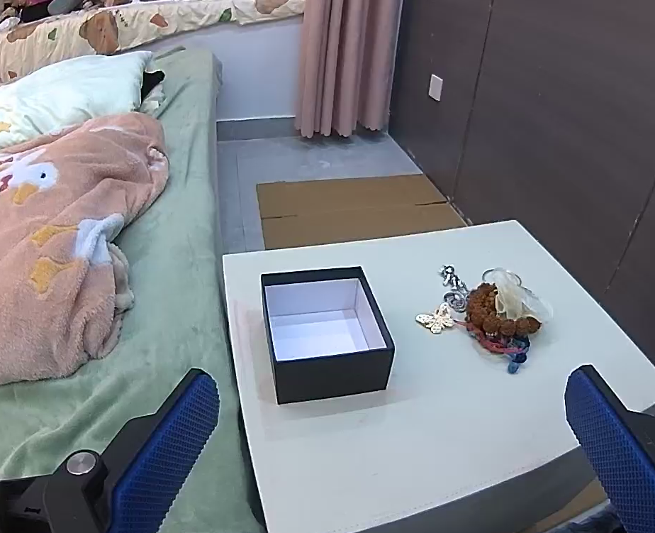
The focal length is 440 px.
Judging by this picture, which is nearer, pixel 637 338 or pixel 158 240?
pixel 158 240

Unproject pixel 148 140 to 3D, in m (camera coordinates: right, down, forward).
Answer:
(-0.330, -0.222, 0.722)

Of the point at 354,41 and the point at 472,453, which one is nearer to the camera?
the point at 472,453

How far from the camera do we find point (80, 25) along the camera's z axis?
1442 mm

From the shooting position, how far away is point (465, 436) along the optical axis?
0.356 m

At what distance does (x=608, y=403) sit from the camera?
0.082m

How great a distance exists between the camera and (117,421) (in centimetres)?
35.3

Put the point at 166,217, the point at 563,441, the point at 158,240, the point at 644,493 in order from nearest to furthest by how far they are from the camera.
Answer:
1. the point at 644,493
2. the point at 563,441
3. the point at 158,240
4. the point at 166,217

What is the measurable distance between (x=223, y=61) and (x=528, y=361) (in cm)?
177.2

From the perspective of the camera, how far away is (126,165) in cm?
65.3

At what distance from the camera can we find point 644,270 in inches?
29.01

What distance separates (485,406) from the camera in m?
0.382

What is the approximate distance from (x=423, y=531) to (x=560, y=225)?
2.940 feet

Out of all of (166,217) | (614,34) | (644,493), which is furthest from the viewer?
(614,34)

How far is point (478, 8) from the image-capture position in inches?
46.52

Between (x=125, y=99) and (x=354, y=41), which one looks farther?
(x=354, y=41)

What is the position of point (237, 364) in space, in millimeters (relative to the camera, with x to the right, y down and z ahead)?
(-90, 96, 417)

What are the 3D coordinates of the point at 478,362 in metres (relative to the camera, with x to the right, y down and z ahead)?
(0.155, 0.101, 0.427)

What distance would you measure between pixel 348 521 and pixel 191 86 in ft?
3.965

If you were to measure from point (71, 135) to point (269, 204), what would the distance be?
3.027 ft

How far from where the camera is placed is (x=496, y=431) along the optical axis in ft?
1.172

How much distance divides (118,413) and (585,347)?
19.74 inches

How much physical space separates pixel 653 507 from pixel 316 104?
1896 mm
